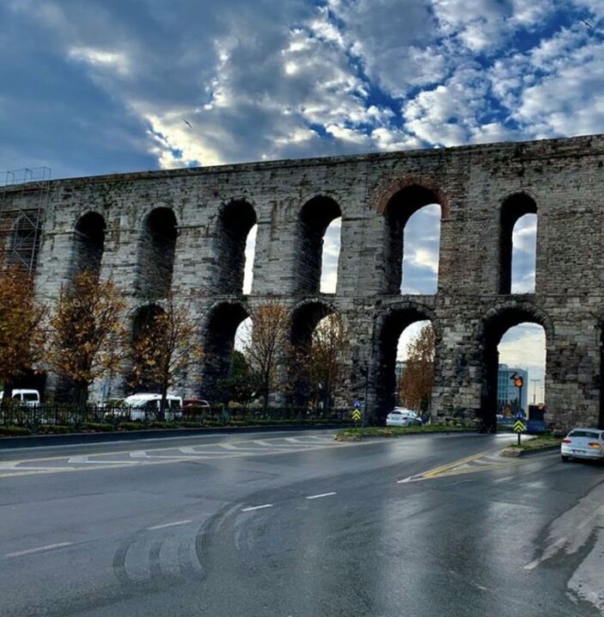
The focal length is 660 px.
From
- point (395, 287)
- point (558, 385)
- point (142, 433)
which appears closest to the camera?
point (142, 433)

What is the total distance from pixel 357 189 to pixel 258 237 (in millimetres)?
7085

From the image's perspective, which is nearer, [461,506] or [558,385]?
[461,506]

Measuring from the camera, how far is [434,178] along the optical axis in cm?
3991

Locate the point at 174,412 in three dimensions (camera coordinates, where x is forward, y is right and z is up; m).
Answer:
(31.92, -6.12, -5.00)

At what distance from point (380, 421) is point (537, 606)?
34192 mm

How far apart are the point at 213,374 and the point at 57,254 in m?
15.0

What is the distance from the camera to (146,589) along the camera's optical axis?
6.37m

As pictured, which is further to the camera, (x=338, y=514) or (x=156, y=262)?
(x=156, y=262)

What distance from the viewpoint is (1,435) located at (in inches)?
827

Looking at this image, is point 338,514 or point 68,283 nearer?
point 338,514

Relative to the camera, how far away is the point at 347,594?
21.5 feet

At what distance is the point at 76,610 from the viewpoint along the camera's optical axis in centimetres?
571

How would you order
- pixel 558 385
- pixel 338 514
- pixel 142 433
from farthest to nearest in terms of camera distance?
pixel 558 385
pixel 142 433
pixel 338 514

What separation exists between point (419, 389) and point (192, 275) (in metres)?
30.6

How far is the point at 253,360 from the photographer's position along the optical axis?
138 ft

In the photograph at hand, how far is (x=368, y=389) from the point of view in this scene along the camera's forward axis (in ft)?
129

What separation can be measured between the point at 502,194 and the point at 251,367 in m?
18.0

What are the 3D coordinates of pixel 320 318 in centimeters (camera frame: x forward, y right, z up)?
(4422, 120, -69)

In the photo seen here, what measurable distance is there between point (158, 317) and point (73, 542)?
96.9 ft

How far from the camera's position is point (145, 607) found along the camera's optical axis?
5.86 meters

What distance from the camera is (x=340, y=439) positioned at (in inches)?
1046

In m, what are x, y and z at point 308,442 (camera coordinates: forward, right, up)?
(25.28, 0.26, -5.11)
